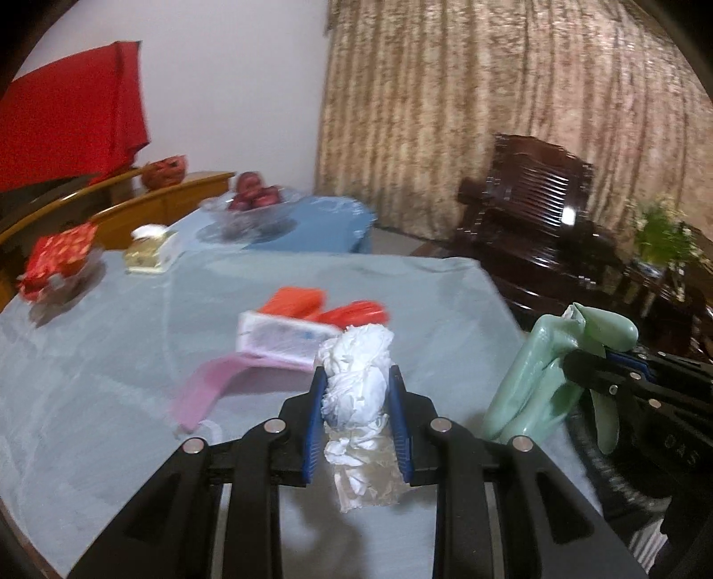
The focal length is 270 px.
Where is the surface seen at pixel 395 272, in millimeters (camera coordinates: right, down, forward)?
(66, -51, 453)

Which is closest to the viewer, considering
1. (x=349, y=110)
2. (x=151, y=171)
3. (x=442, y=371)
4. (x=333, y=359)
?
(x=333, y=359)

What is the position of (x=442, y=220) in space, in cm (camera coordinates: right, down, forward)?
(67.8, -65.2, 202.0)

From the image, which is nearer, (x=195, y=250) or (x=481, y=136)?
(x=195, y=250)

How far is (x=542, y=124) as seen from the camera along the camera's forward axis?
1.199 meters

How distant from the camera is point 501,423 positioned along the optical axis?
0.399 feet

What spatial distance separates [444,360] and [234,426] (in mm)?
239

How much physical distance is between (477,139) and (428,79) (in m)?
0.622

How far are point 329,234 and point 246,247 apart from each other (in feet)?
0.674

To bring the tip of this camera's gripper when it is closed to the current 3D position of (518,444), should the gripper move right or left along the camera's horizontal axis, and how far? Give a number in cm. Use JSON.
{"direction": "right", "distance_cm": 4.8}

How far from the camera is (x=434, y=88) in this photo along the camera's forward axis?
1.530 m

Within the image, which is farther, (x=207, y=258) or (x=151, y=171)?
(x=151, y=171)

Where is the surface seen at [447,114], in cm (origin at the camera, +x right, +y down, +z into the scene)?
(67.5, -140.2, 159.7)

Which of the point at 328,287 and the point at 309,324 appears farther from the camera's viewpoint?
the point at 328,287

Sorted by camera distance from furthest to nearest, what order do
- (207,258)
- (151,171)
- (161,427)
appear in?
1. (151,171)
2. (207,258)
3. (161,427)

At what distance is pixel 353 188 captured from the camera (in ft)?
7.403

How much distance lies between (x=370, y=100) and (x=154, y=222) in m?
1.867

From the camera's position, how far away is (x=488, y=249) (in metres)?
1.150

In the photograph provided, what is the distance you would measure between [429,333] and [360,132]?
2209mm

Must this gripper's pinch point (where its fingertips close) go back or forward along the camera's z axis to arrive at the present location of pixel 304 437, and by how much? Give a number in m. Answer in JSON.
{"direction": "back", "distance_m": 0.054}

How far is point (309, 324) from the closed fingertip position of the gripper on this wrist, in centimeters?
14.6

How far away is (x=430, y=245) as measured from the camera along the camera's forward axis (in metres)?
2.006

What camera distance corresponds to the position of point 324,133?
2.148 meters

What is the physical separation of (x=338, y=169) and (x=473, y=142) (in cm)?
119.2

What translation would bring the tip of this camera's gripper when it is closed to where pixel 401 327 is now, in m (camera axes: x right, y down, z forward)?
(0.059, -0.003, 0.223)

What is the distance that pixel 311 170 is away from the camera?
2298mm

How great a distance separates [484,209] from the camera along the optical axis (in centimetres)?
120.0
